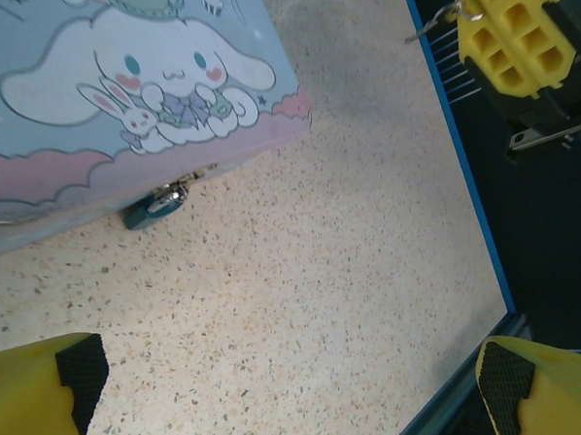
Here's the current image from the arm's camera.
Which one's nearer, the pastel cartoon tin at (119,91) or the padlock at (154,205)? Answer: the pastel cartoon tin
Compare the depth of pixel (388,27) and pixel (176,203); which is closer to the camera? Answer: pixel (176,203)
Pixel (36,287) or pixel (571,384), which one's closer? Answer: pixel (571,384)
